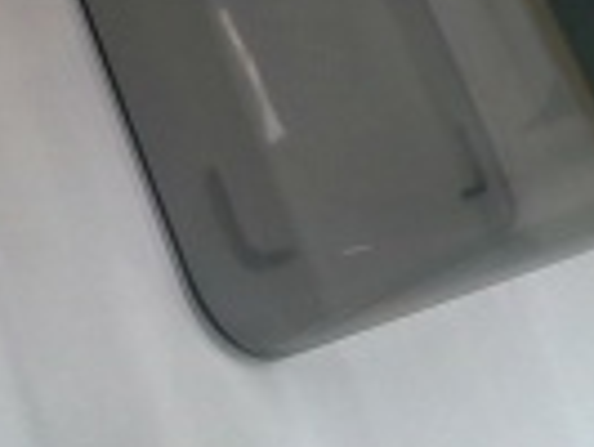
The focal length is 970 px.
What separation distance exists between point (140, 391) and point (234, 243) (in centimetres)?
3.2

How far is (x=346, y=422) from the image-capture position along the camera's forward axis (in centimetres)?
21.4

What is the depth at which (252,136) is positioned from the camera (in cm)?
17.7

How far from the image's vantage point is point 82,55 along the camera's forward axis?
190 millimetres

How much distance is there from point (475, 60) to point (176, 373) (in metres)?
0.079

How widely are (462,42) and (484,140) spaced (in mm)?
16

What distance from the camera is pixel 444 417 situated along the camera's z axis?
24.3 cm

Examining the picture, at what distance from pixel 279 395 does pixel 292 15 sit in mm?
78

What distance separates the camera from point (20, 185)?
16.8 centimetres

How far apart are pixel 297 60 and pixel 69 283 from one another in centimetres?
5.5

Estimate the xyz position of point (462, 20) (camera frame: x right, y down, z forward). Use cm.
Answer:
(2.6, -3.2, 15.1)

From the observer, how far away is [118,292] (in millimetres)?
177

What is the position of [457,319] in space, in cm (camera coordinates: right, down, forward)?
(4.2, 2.5, 26.5)

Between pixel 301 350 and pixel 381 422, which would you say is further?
pixel 381 422

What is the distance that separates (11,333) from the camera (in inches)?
6.16

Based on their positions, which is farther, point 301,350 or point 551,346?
point 551,346

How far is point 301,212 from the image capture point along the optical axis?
0.574 feet

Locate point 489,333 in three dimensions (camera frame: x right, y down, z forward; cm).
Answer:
(5.3, 3.0, 27.7)

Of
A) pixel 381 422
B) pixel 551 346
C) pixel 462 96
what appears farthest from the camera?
pixel 551 346

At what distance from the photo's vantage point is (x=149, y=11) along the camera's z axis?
185 mm

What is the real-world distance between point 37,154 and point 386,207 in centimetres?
6.3

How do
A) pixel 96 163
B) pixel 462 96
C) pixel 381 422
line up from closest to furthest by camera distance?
pixel 462 96 → pixel 96 163 → pixel 381 422
